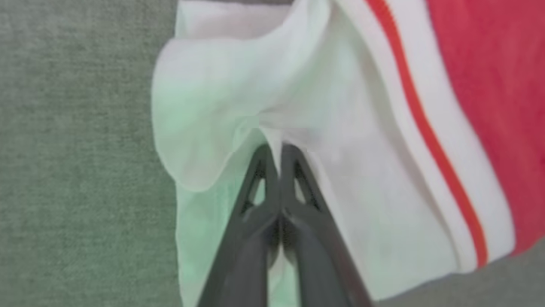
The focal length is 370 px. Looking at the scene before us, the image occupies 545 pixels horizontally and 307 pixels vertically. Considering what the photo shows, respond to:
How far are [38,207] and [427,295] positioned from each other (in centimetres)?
15.1

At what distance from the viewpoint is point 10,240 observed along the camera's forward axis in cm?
10.6

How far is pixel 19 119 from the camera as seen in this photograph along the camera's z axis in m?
0.096

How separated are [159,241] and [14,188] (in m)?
0.042

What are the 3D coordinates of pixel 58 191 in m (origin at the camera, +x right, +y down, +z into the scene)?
(-0.059, 0.010, 0.104)

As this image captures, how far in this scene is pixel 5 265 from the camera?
108 millimetres

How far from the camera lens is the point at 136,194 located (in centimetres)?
10.9

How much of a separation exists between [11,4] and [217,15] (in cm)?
5.1

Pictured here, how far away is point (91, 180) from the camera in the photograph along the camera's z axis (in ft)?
0.345

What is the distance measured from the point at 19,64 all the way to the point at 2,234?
0.048 meters

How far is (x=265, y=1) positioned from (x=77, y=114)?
5.9cm

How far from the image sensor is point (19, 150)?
0.098 metres

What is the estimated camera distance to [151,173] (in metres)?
0.108

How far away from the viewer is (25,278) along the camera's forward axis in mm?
111

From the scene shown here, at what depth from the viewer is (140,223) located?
0.369 feet

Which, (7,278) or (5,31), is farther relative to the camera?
(7,278)

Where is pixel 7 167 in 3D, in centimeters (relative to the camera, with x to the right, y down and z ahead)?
(-7.0, 0.4, 9.9)

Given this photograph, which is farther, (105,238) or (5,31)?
(105,238)

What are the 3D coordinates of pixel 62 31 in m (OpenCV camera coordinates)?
(-0.054, -0.031, 0.091)
